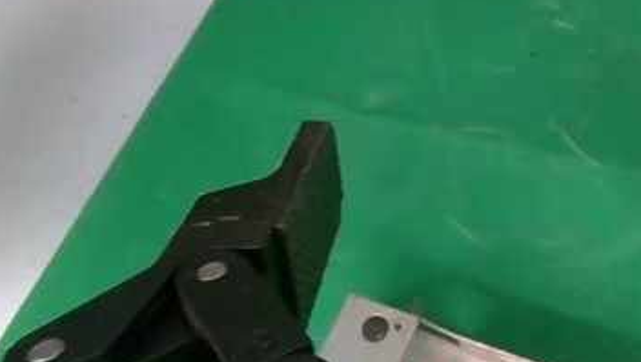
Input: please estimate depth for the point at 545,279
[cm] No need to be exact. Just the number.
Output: 25
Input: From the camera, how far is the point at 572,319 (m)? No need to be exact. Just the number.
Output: 0.25
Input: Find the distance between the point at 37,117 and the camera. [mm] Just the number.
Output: 488
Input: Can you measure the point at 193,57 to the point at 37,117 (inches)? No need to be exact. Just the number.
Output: 7
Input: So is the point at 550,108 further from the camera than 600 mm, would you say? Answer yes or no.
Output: no
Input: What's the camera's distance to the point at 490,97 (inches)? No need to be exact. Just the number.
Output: 12
